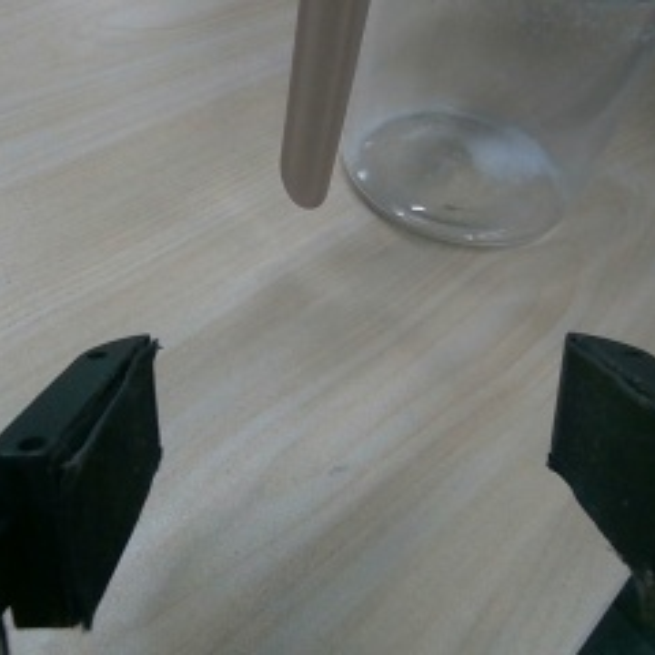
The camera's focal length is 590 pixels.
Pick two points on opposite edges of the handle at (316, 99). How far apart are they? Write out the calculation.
Physical size ≈ 1.3 cm
Edge pixels: (290, 94), (344, 105)
Size in pixels = √((344 - 290)² + (105 - 94)²) = 55 px
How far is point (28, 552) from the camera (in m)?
0.065
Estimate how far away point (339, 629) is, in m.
0.111
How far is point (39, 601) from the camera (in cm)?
6.6
